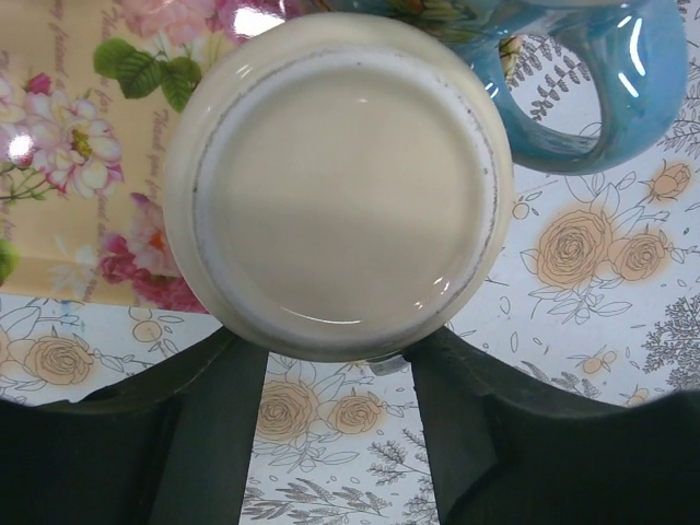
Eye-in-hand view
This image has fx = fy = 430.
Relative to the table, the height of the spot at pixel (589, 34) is 10 cm.
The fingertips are 5 cm off the table.
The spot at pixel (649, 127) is 10 cm above the table.
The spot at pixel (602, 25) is 10 cm above the table.
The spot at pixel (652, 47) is 10 cm above the table.
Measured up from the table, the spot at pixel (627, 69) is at 10 cm.
